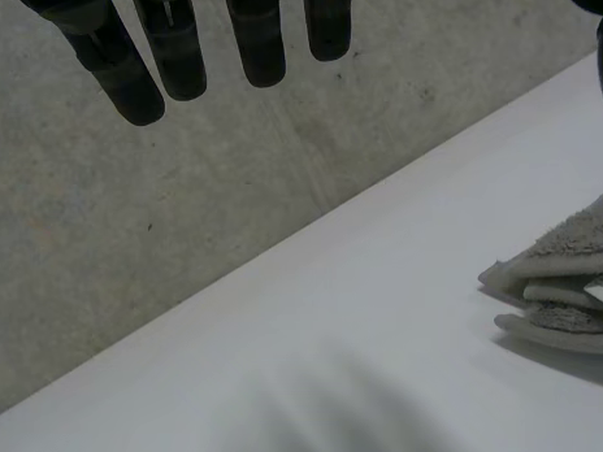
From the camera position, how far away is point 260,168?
2.182ft

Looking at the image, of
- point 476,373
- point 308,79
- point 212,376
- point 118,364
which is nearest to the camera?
point 476,373

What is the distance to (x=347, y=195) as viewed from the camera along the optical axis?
27.80 inches

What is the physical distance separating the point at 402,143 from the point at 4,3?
19.41 inches

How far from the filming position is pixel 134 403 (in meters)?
0.41

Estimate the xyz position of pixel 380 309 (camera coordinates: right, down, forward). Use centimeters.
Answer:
(5.3, 5.7, 34.1)

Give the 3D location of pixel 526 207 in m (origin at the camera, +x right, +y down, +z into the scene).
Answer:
(0.172, -0.015, 0.378)

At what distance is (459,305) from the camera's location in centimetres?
29.5

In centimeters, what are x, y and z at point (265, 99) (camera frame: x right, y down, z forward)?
(-4.4, -16.0, 66.1)

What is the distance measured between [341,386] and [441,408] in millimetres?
71

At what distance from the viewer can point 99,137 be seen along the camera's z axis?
23.69 inches

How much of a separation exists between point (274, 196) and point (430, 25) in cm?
33.6

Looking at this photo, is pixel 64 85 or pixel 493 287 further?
pixel 64 85

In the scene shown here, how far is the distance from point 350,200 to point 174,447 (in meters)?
0.45

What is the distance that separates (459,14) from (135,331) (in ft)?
2.04

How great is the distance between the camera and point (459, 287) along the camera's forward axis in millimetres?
315

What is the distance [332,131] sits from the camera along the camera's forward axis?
0.69 metres

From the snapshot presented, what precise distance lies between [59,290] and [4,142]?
17.0 cm

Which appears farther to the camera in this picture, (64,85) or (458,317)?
(64,85)

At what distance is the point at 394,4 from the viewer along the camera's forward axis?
0.71m

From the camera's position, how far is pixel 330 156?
27.35 inches

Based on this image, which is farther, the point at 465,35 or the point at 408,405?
the point at 465,35

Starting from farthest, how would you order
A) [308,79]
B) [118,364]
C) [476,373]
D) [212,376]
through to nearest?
[308,79] > [118,364] > [212,376] > [476,373]
